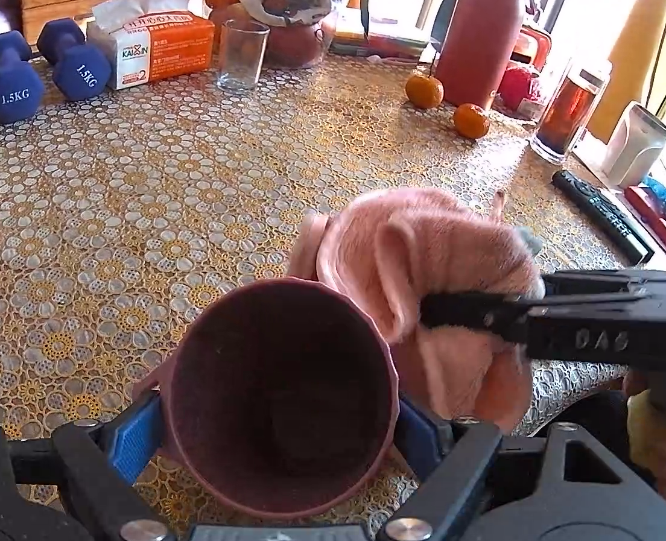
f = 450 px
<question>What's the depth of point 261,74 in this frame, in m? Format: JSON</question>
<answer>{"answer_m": 0.542}</answer>
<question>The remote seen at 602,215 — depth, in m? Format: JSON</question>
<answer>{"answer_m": 0.507}</answer>
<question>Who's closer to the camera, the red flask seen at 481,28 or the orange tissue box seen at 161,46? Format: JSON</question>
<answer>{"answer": "orange tissue box"}</answer>
